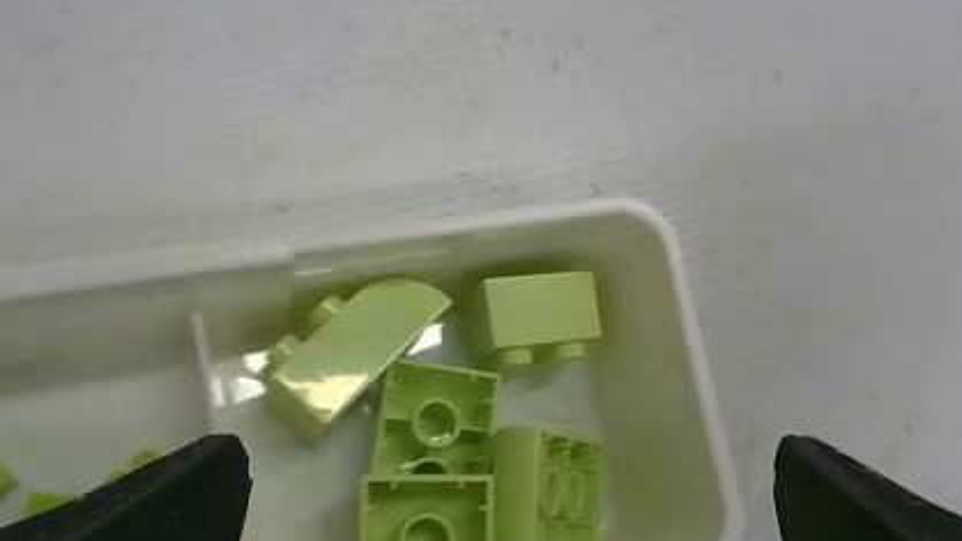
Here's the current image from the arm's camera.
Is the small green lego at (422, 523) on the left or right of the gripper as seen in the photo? left
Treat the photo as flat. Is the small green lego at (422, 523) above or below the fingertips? below
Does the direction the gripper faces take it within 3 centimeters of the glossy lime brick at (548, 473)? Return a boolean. false
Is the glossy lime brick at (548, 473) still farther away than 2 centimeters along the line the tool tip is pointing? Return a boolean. true
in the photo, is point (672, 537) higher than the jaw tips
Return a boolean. false
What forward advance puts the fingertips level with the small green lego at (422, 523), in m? 0.026 meters
